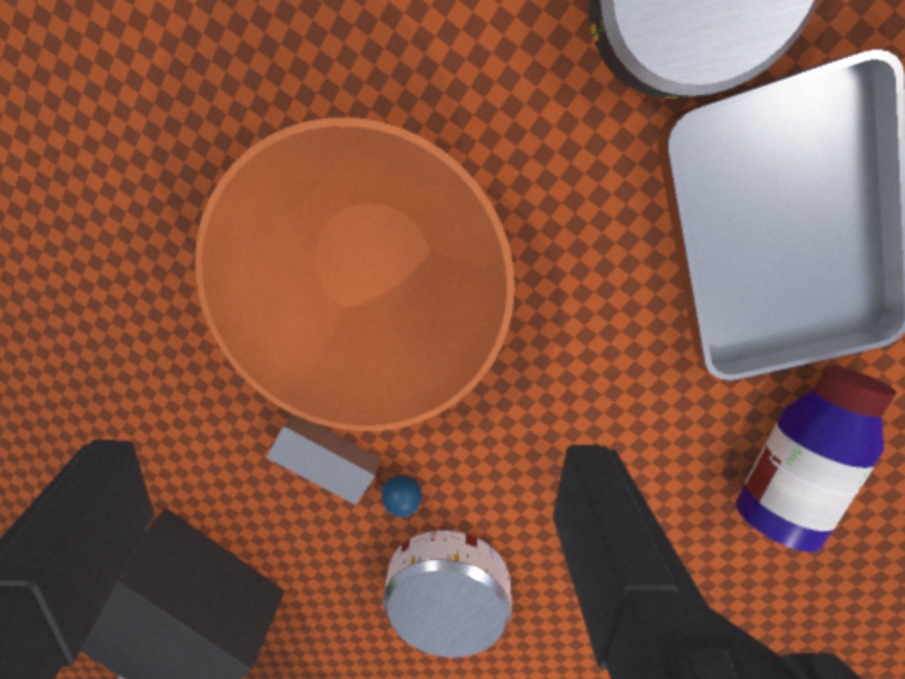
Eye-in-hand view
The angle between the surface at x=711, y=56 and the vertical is 90°.
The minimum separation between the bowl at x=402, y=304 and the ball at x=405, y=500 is 0.074 meters.
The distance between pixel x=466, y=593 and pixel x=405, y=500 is 0.073 meters.
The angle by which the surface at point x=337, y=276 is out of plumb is 90°.
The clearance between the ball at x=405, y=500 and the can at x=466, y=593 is 0.026 meters.
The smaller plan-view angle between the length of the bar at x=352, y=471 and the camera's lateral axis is 31°.
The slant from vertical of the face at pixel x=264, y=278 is 38°.
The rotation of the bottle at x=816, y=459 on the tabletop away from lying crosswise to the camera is 78°.
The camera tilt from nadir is 22°.
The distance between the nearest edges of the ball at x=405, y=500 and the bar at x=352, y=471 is 0.010 meters.
